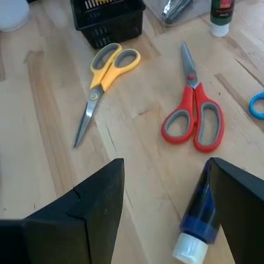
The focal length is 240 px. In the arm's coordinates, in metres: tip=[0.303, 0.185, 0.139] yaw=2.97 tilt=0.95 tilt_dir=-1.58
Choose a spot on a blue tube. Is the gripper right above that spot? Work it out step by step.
Blue tube: at (201, 213)
Going straight down, the gripper lands at: (191, 225)
Gap right in the picture ≈ 0.009 m
Gap up in the picture ≈ 0.010 m
Picture right, in the arm's axes = (cos(yaw), sin(yaw)) = (cos(2.97), sin(2.97)) = (-0.985, 0.171)
Picture up, in the arm's axes = (-sin(yaw), cos(yaw)) = (-0.171, -0.985)
Move = gap right * picture right + gap up * picture up = 0.009 * (-0.985, 0.171) + 0.010 * (-0.171, -0.985) = (-0.011, -0.008) m
Goal = tip + move = (0.303, 0.185) + (-0.011, -0.008) = (0.292, 0.177) m
Length of the move = sqrt((-0.011)^2 + (-0.008)^2) = 0.014 m
Lined up (within 0.02 m)? 0.014 < 0.02, so yes
